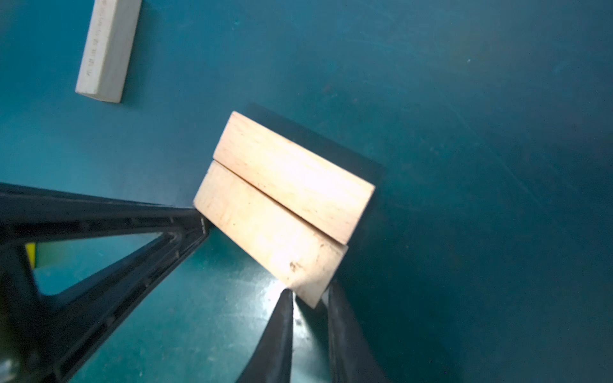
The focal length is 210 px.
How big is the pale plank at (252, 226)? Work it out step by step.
Actual size ≈ 7.4 cm
Opposite edges: (197, 191), (331, 278)
Size in the image = sqrt((331 - 197)^2 + (278 - 191)^2) = 160 px
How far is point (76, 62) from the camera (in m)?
0.182
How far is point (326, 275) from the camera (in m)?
0.085
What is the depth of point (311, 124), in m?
0.109
